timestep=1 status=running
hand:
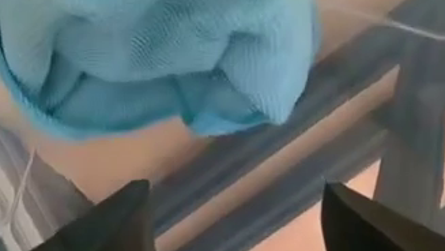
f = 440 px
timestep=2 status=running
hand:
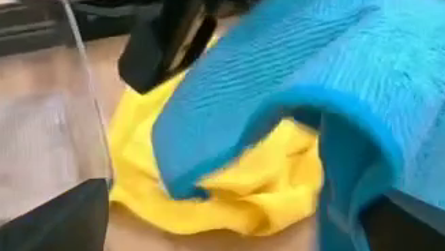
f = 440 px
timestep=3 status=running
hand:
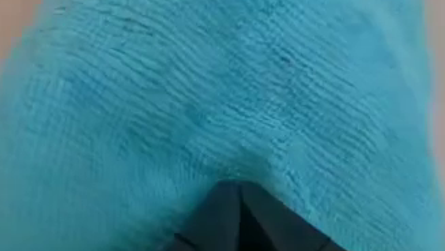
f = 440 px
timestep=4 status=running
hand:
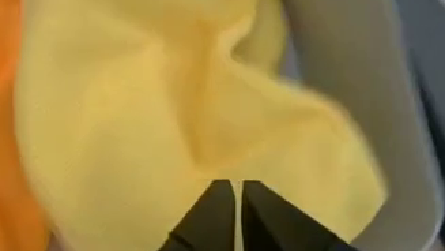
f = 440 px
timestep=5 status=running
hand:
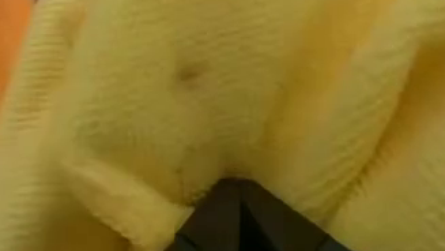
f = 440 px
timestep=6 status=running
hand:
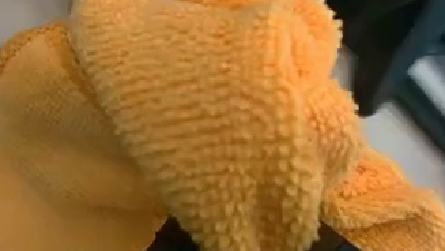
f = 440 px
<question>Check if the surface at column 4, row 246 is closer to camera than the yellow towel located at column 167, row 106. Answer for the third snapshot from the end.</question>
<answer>Nope.</answer>
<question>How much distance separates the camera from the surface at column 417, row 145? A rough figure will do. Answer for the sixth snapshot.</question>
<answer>0.71 metres.</answer>
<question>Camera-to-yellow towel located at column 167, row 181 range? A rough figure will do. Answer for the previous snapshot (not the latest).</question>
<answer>0.10 metres.</answer>
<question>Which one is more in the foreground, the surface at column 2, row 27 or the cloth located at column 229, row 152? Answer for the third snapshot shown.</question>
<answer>The cloth located at column 229, row 152.</answer>
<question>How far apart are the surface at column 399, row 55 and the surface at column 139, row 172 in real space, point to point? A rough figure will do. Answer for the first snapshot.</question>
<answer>0.16 metres.</answer>
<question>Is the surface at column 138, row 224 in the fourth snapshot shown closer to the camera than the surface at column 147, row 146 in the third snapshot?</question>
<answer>Nope.</answer>
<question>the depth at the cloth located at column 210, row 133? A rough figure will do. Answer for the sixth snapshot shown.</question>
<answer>0.07 metres.</answer>
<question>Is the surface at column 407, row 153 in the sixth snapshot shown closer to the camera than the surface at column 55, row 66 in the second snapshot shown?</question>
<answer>Nope.</answer>
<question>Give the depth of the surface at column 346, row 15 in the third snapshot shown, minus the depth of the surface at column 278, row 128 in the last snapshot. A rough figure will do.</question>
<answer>0.04 metres.</answer>
